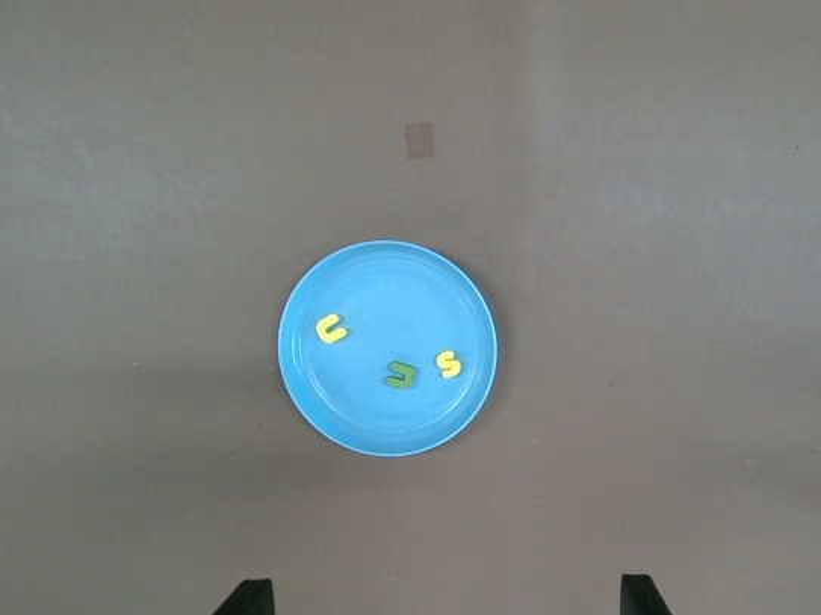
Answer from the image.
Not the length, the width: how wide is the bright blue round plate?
~19.8 cm
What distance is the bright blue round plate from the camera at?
~54.8 cm
